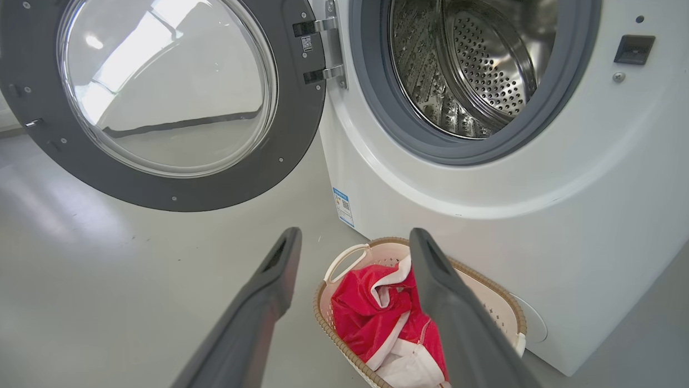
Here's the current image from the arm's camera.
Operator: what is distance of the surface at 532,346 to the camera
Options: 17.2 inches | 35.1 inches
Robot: 17.2 inches
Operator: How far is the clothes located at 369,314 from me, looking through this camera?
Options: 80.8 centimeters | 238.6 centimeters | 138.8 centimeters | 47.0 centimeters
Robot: 47.0 centimeters
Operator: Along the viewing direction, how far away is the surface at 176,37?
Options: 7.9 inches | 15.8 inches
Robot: 15.8 inches
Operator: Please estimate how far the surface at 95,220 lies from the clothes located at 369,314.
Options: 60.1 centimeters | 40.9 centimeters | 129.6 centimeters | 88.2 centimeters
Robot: 129.6 centimeters
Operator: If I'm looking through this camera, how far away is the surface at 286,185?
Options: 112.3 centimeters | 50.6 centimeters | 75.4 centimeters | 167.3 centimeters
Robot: 112.3 centimeters
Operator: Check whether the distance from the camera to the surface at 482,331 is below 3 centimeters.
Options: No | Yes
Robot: No
